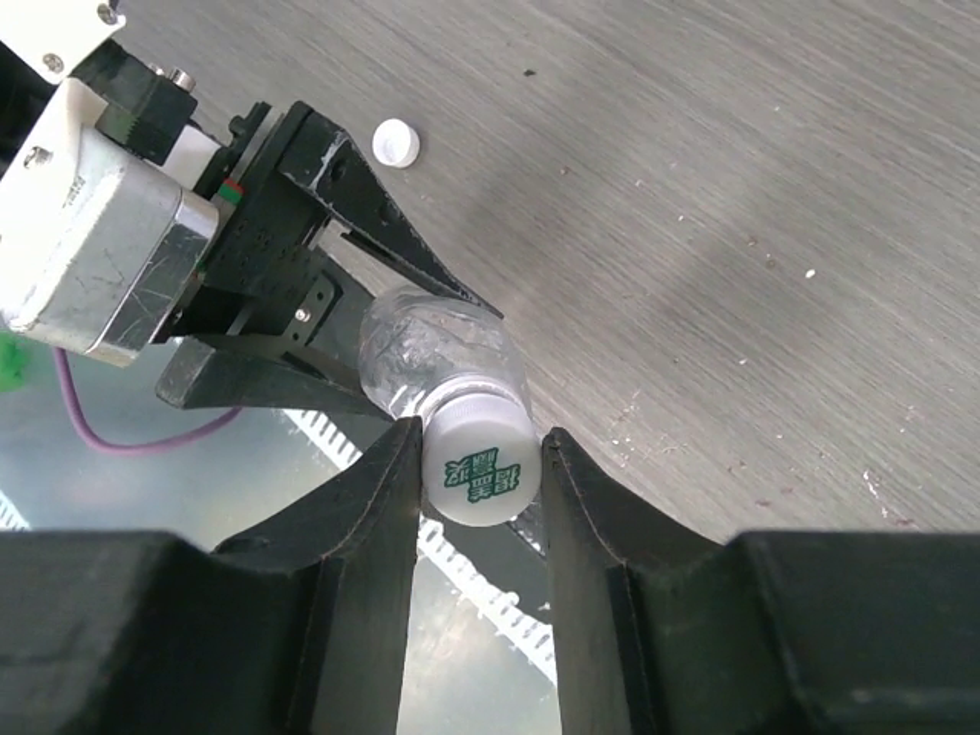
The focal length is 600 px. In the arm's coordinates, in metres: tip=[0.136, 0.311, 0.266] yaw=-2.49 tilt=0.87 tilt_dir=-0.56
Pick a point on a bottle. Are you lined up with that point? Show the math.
Bottle: at (437, 360)
Spot straight below the gripper: (481, 439)
Gap right in the picture: about -0.023 m
Gap up in the picture: about 0.018 m
Picture right, in the arm's axes = (cos(yaw), sin(yaw)) = (cos(-2.49), sin(-2.49)) = (-0.795, -0.606)
Picture up, in the arm's axes = (-sin(yaw), cos(yaw)) = (0.606, -0.795)
Move = gap right * picture right + gap up * picture up = -0.023 * (-0.795, -0.606) + 0.018 * (0.606, -0.795) = (0.029, 0.000) m
New position = tip + move = (0.136, 0.311) + (0.029, 0.000) = (0.165, 0.311) m
Distance to move = sqrt(0.029^2 + 0.000^2) = 0.029 m
Lined up (within 0.02 m)? 0.029 >= 0.02, so no
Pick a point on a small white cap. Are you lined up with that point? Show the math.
Small white cap: at (395, 144)
Spot straight below the gripper: (481, 439)
Gap right in the picture: about -0.166 m
Gap up in the picture: about 0.150 m
Picture right, in the arm's axes = (cos(yaw), sin(yaw)) = (cos(-2.49), sin(-2.49)) = (-0.795, -0.606)
Picture up, in the arm's axes = (-sin(yaw), cos(yaw)) = (0.606, -0.795)
Move = gap right * picture right + gap up * picture up = -0.166 * (-0.795, -0.606) + 0.150 * (0.606, -0.795) = (0.223, -0.019) m
New position = tip + move = (0.136, 0.311) + (0.223, -0.019) = (0.359, 0.292) m
Distance to move = sqrt(0.223^2 + (-0.019)^2) = 0.224 m
Lined up (within 0.02 m)? 0.224 >= 0.02, so no
